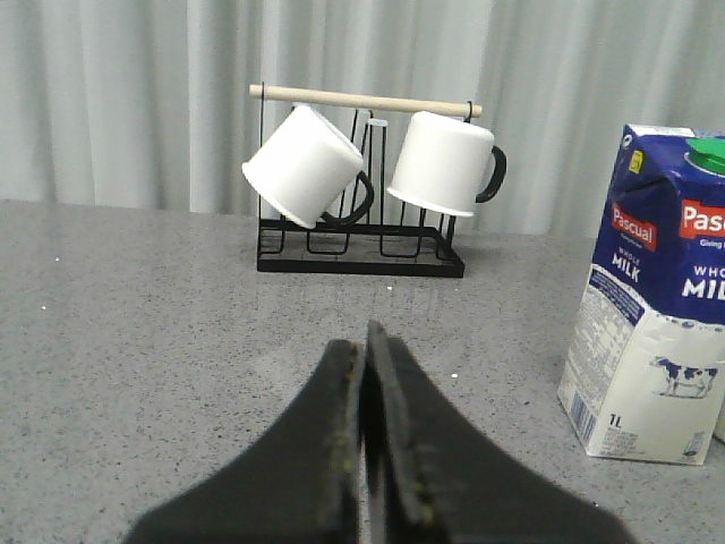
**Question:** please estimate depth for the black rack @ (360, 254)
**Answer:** 653 mm

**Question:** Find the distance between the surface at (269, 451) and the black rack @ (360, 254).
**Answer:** 585 mm

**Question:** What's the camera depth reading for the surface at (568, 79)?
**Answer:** 724 mm

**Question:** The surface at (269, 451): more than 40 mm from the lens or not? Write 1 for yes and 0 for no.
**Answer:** 1

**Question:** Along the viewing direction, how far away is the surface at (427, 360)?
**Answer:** 454 mm

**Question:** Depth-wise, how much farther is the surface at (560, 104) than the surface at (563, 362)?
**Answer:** 263 mm

